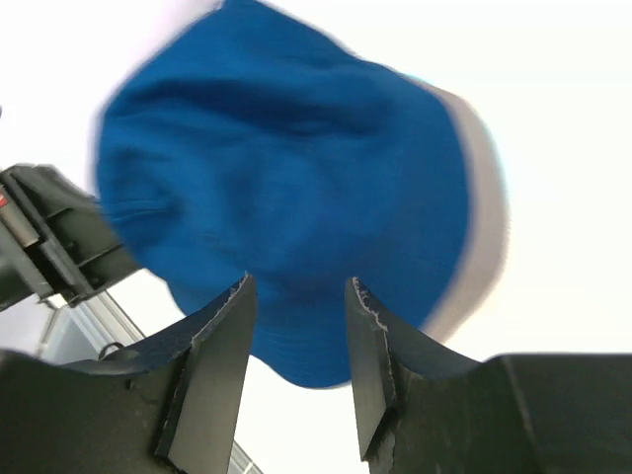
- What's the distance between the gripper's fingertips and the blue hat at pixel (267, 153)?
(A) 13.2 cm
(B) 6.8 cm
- (B)
